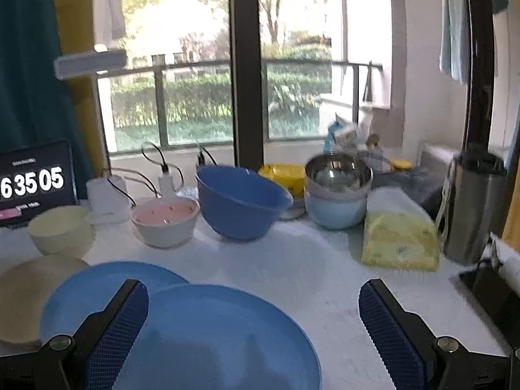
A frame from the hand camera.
Which direction, left or right as seen by the camera, moves the tablet horizontally farther from the steel tumbler?
=> left
Suppose the yellow tissue pack is dragged straight away from the tablet. Which way does it move in the camera's view, right or left?
=> right
Should the operator aim the camera further left or right to push the steel tumbler out of the frame sooner?
=> left
If the robot turns its camera a little to the left, does the yellow tissue pack move toward the middle of the view?
=> no
